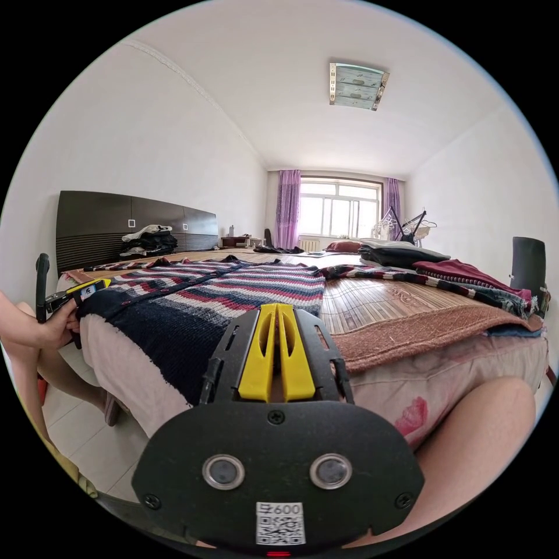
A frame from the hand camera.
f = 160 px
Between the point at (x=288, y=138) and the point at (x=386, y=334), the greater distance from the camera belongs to the point at (x=288, y=138).
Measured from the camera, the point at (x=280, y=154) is 3.21 m away.
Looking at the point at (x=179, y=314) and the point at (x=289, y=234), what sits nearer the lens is the point at (x=179, y=314).
